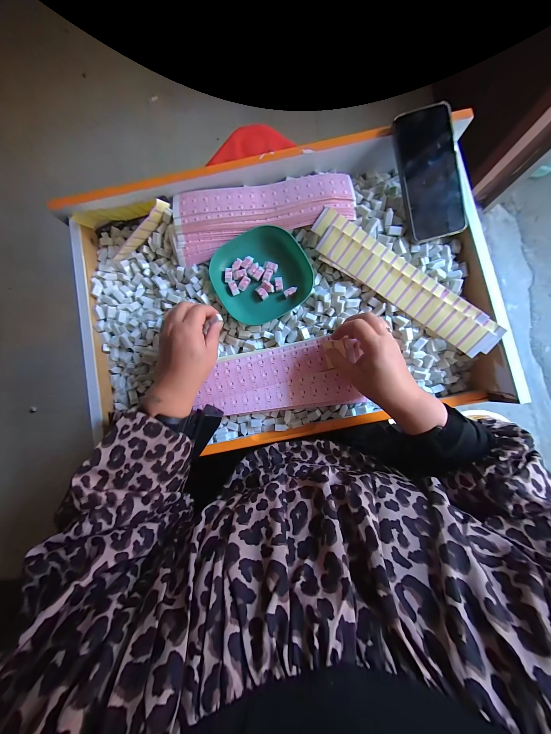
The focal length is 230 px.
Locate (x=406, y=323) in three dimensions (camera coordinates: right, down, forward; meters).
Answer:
(0.188, -0.062, 0.336)

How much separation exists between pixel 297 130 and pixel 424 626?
1454 mm

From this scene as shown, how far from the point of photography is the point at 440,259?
331 mm

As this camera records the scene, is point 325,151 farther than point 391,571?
Yes

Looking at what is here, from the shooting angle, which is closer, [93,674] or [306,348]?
[93,674]

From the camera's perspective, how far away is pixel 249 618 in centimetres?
15.2

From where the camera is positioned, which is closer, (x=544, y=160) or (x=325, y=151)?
(x=325, y=151)

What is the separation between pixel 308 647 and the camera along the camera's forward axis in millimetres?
136

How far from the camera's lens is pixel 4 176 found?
114.5cm

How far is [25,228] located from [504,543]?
2073 millimetres

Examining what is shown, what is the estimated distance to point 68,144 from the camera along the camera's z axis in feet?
3.87

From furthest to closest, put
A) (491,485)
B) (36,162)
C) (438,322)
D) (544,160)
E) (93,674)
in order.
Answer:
(36,162), (544,160), (438,322), (491,485), (93,674)

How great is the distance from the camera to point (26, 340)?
118.4 centimetres

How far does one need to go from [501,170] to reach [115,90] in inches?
63.22

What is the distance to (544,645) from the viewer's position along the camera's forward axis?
0.12 meters

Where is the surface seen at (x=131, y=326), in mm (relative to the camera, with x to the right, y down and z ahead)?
(-217, -61, 351)

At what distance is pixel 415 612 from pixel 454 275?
379 mm

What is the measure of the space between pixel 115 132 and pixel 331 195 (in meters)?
1.50

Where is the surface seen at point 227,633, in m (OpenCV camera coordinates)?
(-0.030, 0.165, 0.144)

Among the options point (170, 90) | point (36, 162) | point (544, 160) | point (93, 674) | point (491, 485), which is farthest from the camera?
point (36, 162)

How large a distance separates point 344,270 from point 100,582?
434mm

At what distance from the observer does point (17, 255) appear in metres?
1.25

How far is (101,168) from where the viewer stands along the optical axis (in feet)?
4.07
